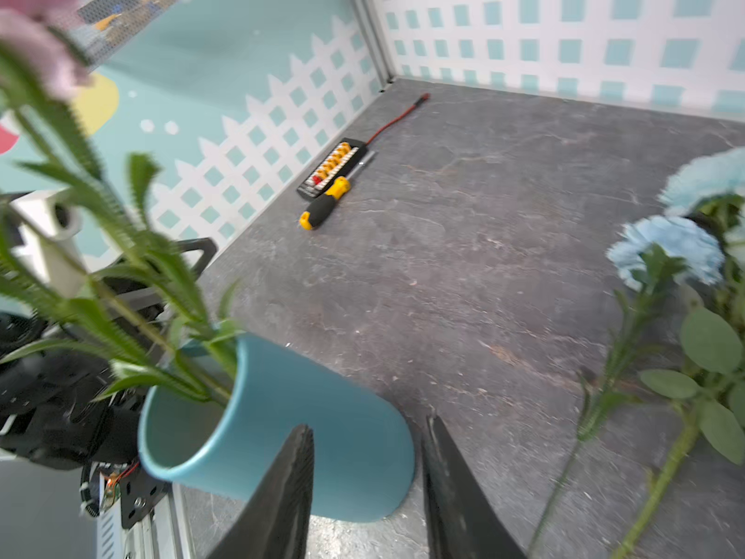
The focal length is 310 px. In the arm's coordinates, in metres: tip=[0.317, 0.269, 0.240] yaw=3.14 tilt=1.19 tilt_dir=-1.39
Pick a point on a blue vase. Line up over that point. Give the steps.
Blue vase: pixel (208, 449)
Where the gripper would land: (476, 512)
Offset right in the picture: about -0.079 m
Offset up in the picture: about 0.008 m
Picture right, in the arm's axes = (cos(yaw), sin(yaw)) = (cos(3.14), sin(3.14)) = (-1.000, 0.002)
Picture up, in the arm's axes = (-sin(yaw), cos(yaw)) = (-0.002, -1.000)
Move = offset right * picture right + offset up * picture up = -0.079 * (-1.000, 0.002) + 0.008 * (-0.002, -1.000) = (0.079, -0.008) m
New position = tip + move = (0.317, 0.269) + (0.079, -0.008) = (0.396, 0.261) m
Length of the move = sqrt(0.079^2 + (-0.008)^2) = 0.079 m
Already lined up (within 0.02 m)? 0.079 >= 0.02, so no
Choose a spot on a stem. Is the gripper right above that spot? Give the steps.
Stem: pixel (683, 445)
Where the gripper would land: (476, 512)
Offset right in the picture: about 0.147 m
Offset up in the picture: about 0.030 m
Picture right, in the arm's axes = (cos(yaw), sin(yaw)) = (cos(3.14), sin(3.14)) = (-1.000, 0.002)
Picture up, in the arm's axes = (-sin(yaw), cos(yaw)) = (-0.002, -1.000)
Move = offset right * picture right + offset up * picture up = 0.147 * (-1.000, 0.002) + 0.030 * (-0.002, -1.000) = (-0.147, -0.030) m
New position = tip + move = (0.317, 0.269) + (-0.147, -0.030) = (0.170, 0.239) m
Length of the move = sqrt((-0.147)^2 + (-0.030)^2) = 0.150 m
Lined up (within 0.02 m)? 0.150 >= 0.02, so no
